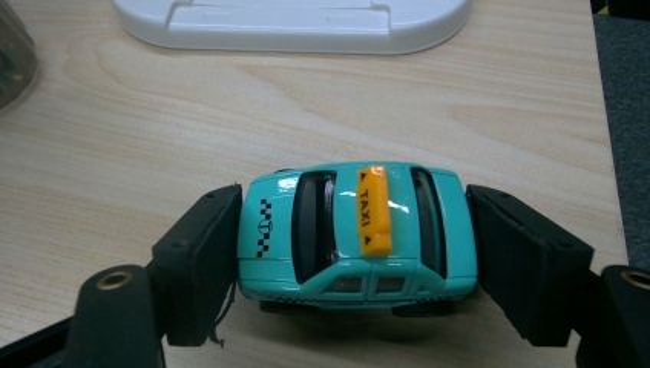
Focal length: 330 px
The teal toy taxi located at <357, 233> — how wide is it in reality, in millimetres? My estimate is 37 millimetres.
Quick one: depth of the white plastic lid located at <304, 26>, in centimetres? 13.8 centimetres.
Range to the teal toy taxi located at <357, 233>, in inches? Maybe 2.9 inches.
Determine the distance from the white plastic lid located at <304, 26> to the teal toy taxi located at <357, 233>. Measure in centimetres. Straight line: 10.1 centimetres.
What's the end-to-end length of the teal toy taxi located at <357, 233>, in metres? Looks like 0.057 metres.
